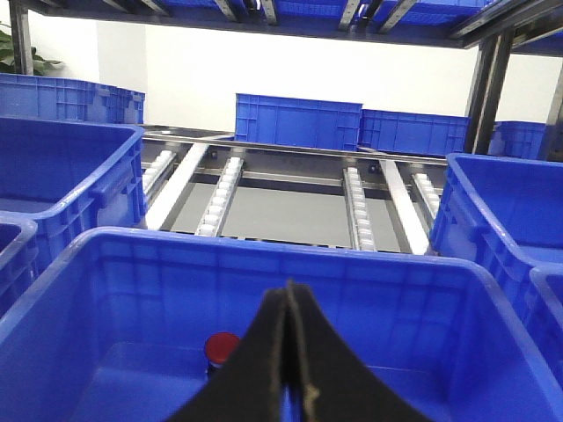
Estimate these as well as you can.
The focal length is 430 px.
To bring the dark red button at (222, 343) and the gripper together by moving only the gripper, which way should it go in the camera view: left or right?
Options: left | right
left
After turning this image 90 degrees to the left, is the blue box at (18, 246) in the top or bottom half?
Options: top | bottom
bottom
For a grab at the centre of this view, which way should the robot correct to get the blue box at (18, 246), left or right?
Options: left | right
left
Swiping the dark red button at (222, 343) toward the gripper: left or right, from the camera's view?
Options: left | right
right
